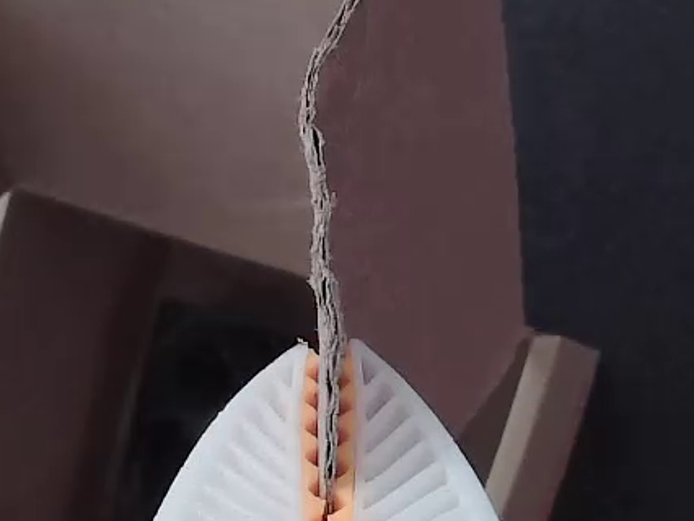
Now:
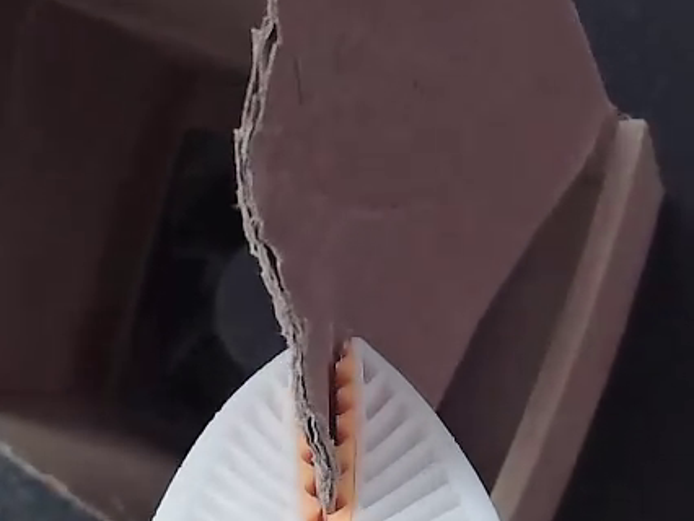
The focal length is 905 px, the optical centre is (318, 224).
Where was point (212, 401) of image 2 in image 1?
out of view
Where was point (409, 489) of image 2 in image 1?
moved
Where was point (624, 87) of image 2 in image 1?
[566, 258]
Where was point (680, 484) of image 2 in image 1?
out of view
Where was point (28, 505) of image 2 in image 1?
out of view
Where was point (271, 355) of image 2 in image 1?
hidden
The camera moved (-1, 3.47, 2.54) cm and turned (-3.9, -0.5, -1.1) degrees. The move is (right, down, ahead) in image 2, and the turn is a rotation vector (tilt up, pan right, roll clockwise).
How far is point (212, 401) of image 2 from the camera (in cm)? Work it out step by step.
In image 1: out of view, so can't triangulate
Estimated depth ≈ 27.5 cm
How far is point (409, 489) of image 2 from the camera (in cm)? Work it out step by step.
In image 1: it moved, so can't triangulate
Estimated depth ≈ 11.4 cm
